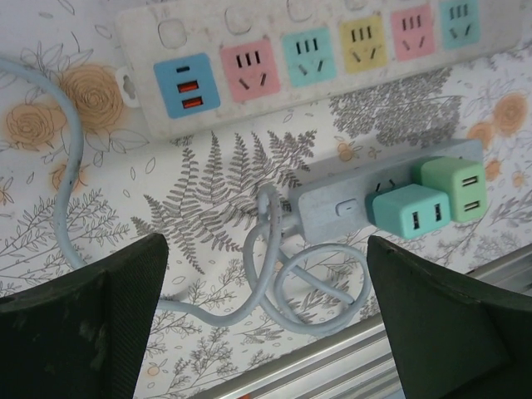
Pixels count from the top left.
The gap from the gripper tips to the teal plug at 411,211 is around 0.118 m.
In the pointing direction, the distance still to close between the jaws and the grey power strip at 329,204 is 0.077 m.
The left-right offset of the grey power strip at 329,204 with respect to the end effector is 0.049 m right.
